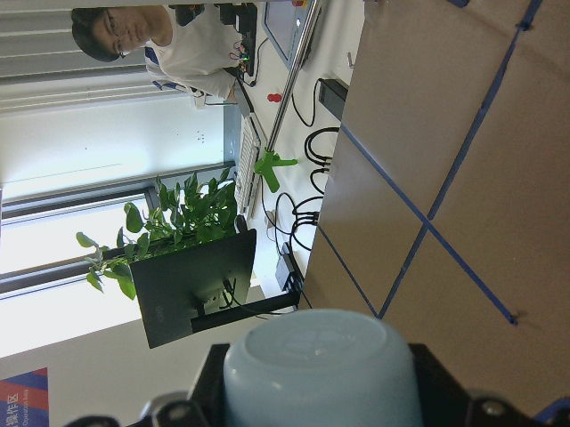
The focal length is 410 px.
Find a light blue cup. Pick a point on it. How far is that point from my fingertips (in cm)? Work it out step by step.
Where the fingertips would meet: pixel (317, 362), depth ≈ 16.0 cm
Light blue cup: pixel (327, 368), depth ≈ 10.9 cm
Ahead = object depth - fingertip depth = 10.9 - 16.0 = -5.1 cm
Right of the fingertips ≈ -0.1 cm
Down from the fingertips ≈ -1.7 cm
Total distance = √(ahead² + right² + down²) = √((-5.1)² + (-0.1)² + (-1.7)²) = 5.4 cm
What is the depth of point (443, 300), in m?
0.55
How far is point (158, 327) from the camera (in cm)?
117.7
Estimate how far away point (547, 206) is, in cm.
38.4
